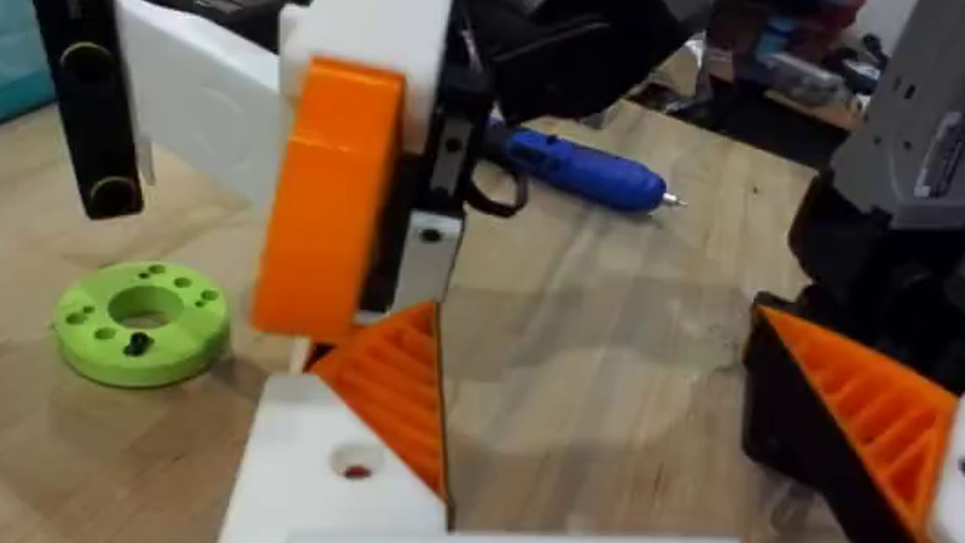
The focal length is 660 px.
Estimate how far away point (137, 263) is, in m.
0.394
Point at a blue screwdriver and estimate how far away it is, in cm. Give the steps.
Pixel: (603, 177)
Edges: (577, 193), (592, 148)
Apparent size = sqrt((592 - 577)^2 + (193 - 148)^2) = 47 px
Real size: about 4.3 cm
Depth = focal length * real size / apparent size = 660 * 4.3 / 47 = 60.4 cm
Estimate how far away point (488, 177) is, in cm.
63.2
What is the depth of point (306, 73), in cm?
13.5
